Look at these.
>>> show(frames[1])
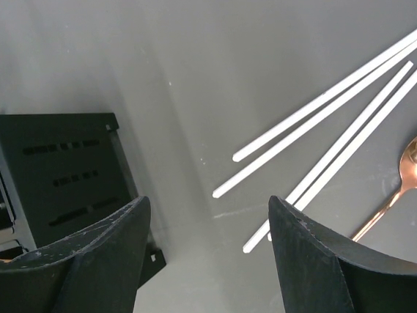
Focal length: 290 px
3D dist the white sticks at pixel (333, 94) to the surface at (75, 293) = 0.224 m
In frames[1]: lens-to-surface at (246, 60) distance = 0.257 m
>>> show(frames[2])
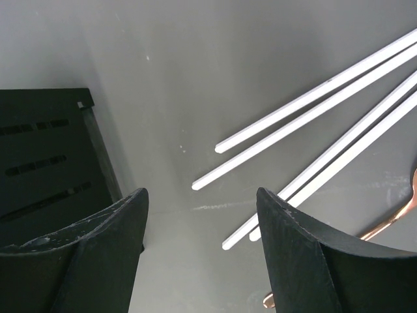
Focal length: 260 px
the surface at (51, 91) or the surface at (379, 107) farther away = The surface at (51, 91)
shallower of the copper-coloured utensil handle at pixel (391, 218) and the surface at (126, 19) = The copper-coloured utensil handle at pixel (391, 218)
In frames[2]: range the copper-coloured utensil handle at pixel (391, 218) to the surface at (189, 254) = 0.180 m
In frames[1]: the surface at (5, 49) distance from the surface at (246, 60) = 0.354 m
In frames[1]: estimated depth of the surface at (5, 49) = 0.405 m
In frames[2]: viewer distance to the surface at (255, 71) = 0.187 m
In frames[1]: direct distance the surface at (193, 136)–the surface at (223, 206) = 0.077 m
